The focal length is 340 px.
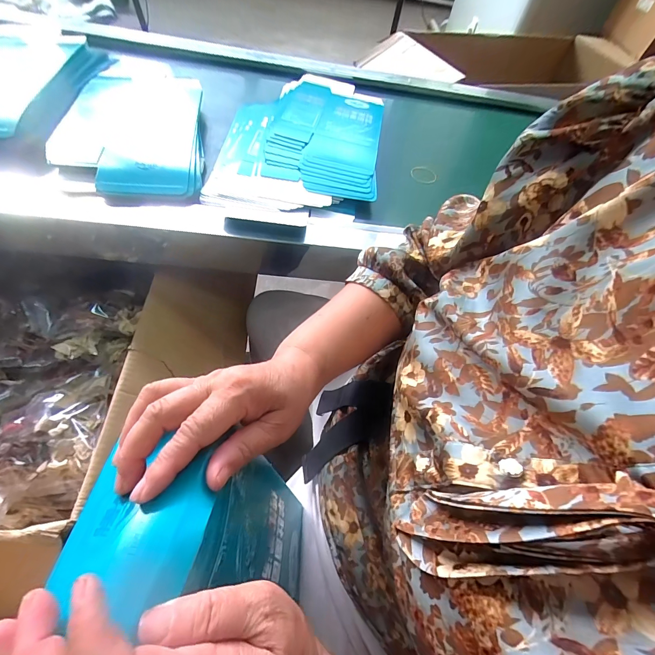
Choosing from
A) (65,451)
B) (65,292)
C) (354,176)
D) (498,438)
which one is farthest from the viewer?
(65,292)

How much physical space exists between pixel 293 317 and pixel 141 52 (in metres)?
0.792

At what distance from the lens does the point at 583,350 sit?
17.3 centimetres

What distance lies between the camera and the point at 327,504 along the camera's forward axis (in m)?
0.344

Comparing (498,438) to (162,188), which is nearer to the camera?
(498,438)

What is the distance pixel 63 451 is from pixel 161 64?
85.1 centimetres

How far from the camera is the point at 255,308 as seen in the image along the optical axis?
646 mm

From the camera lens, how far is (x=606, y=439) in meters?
0.146

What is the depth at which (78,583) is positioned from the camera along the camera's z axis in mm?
145

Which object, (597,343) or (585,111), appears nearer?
(597,343)

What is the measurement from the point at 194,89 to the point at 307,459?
772mm

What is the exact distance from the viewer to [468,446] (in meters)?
0.195

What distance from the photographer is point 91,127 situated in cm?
73.8

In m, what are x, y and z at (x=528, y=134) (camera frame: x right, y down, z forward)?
(0.127, -0.121, 0.213)

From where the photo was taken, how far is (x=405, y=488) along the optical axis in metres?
0.237

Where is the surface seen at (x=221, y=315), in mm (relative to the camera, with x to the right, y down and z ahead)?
(-205, -22, 656)

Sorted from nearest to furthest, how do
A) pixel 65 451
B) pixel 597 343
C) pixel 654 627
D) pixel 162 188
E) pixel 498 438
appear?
1. pixel 654 627
2. pixel 597 343
3. pixel 498 438
4. pixel 65 451
5. pixel 162 188

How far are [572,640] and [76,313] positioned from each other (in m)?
0.698

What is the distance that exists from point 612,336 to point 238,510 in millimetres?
245

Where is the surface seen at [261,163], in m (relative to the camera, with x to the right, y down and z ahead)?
(-0.119, -0.292, 0.602)

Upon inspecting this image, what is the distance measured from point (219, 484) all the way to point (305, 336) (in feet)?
0.455

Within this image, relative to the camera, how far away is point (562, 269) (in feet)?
0.615

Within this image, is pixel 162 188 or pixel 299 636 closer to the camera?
pixel 299 636
